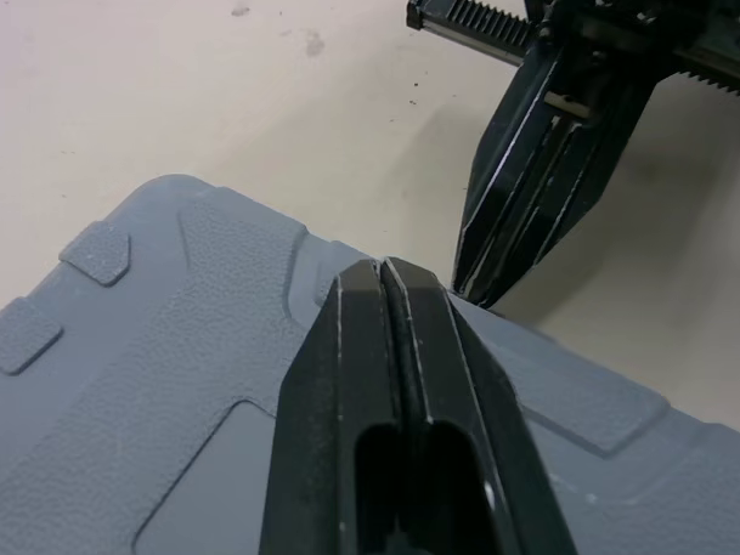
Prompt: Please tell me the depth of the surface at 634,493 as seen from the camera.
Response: Its depth is about 8.0 centimetres.

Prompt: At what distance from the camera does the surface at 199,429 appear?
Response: About 8.8 centimetres from the camera.

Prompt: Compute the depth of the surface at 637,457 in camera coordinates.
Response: Roughly 8.4 centimetres.

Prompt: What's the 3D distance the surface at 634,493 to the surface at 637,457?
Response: Around 0.7 centimetres, point to point.

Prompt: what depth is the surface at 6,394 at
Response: 9.4 centimetres, roughly.

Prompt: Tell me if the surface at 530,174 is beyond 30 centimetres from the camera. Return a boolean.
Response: False

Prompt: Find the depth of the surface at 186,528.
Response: Looks like 8.2 centimetres.

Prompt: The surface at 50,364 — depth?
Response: Its depth is about 9.8 centimetres.

